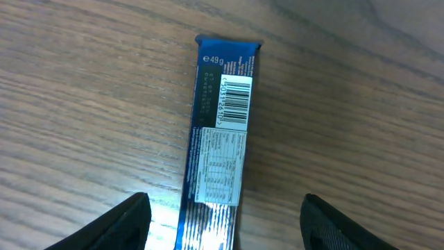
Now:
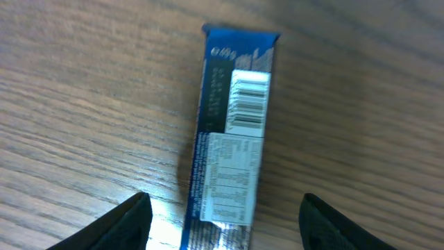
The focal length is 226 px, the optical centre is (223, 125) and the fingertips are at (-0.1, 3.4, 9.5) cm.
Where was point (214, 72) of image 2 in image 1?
[205, 76]
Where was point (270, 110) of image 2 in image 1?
[254, 107]
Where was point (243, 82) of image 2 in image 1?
[230, 84]
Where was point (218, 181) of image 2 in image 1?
[210, 168]
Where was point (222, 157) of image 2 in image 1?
[213, 148]
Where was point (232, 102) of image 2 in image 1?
[220, 101]
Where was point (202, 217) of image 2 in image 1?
[196, 199]
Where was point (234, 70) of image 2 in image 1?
[222, 74]
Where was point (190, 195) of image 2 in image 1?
[186, 180]
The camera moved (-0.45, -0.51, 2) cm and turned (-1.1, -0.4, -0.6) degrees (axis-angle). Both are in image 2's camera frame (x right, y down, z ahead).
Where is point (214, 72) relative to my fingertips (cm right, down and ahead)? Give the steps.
Same point in image 1: (205, 76)
Lens distortion: small
Corrected for the turn = (205, 76) rotated by (1.1, 0.4, 0.6) degrees = (207, 71)
Shift in x = 207 − 214 = -7 px, too small to triangulate
Estimated depth ≈ 10.8 cm
Right of the camera = (x − centre x) × depth / focal length = (214 − 223) × 10.8 / 226 = -0.4 cm
Down from the camera = (y − centre y) × depth / focal length = (72 − 125) × 10.8 / 226 = -2.5 cm
Offset = (right, down, depth) − fingertips = (-0.4, -2.5, 10.8) − (-0.1, 3.4, 9.5) = (-0.3, -5.9, 1.3) cm
Between the fingers? no
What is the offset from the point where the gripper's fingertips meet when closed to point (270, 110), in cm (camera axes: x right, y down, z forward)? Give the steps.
Same point in image 1: (254, 107)
Lens distortion: small
Corrected for the turn = (254, 107) rotated by (1.1, 0.4, 0.6) degrees = (256, 103)
Shift in x = 256 − 270 = -14 px
Pixels from centre = 256 − 223 = 33 px
Depth = (focal length × move right − pixels from centre × move ahead) / shift = (226 × (-0.45) − 33 × 2) / (-14) = (-101.7 − 66) / (-14) = -167.7 / (-14) = 12.0 cm
Right of the camera = (x − centre x) × depth / focal length = (270 − 223) × 12.0 / 226 = 2.5 cm
Down from the camera = (y − centre y) × depth / focal length = (110 − 125) × 12.0 / 226 = -0.8 cm
Offset = (right, down, depth) − fingertips = (2.5, -0.8, 12.0) − (-0.1, 3.4, 9.5) = (2.6, -4.2, 2.5) cm
Between the fingers? no
